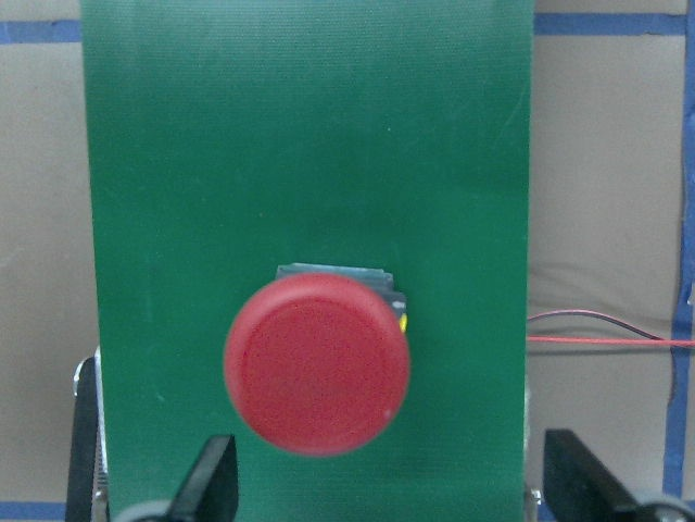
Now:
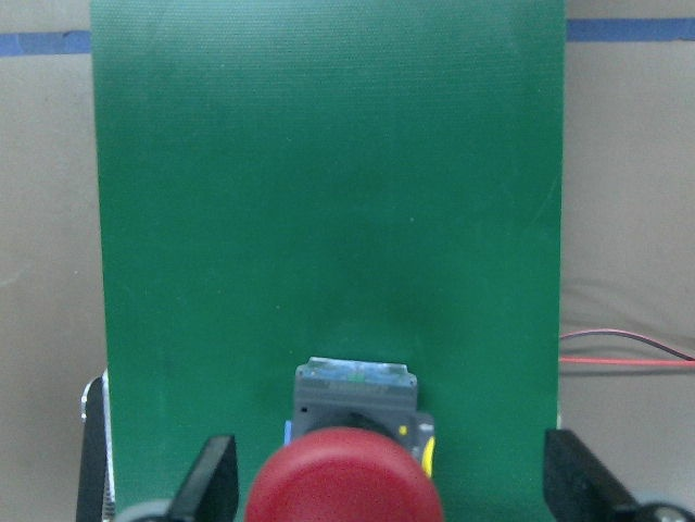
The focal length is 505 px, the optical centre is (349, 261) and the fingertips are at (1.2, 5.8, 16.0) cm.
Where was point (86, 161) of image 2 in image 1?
[76, 148]
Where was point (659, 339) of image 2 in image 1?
[626, 320]
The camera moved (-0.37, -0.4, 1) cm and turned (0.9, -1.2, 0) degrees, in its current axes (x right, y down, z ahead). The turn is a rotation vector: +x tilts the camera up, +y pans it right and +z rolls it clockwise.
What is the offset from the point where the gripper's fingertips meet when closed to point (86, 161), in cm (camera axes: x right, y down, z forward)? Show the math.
Same point in image 1: (76, 148)
Lens distortion: small
Without the rotation = (76, 148) rotated by (-0.9, 1.2, 0) degrees = (90, 157)
Shift in x = 90 - 86 = 4 px, too small to triangulate
Depth ~ 23.8 cm
Right of the camera = (x - centre x) * depth / focal length = (86 - 349) * 23.8 / 505 = -12.4 cm
Down from the camera = (y - centre y) * depth / focal length = (161 - 261) * 23.8 / 505 = -4.7 cm
Offset = (right, down, depth) - fingertips = (-12.4, -4.7, 23.8) - (1.2, 5.8, 16.0) = (-13.6, -10.5, 7.8) cm
Between the fingers? no
